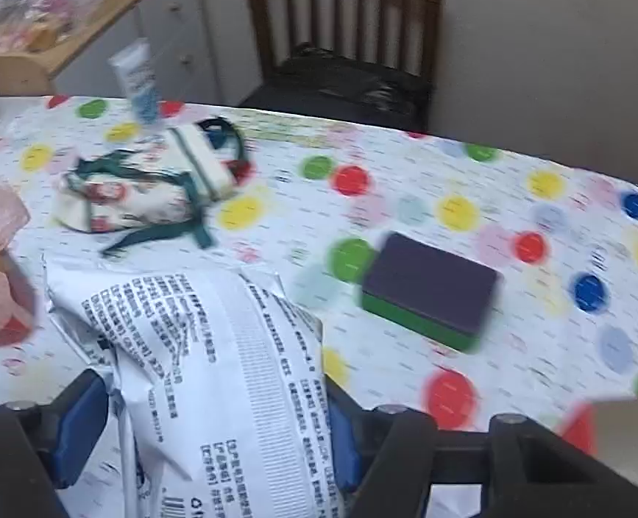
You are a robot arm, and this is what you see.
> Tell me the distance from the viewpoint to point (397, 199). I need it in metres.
0.52 m
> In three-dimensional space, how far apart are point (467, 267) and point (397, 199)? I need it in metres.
0.12 m
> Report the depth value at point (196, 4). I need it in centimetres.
113 cm
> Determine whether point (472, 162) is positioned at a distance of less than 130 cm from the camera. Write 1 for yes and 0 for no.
1
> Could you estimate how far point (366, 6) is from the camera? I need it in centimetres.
109 cm
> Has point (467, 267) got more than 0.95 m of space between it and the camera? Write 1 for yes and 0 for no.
0
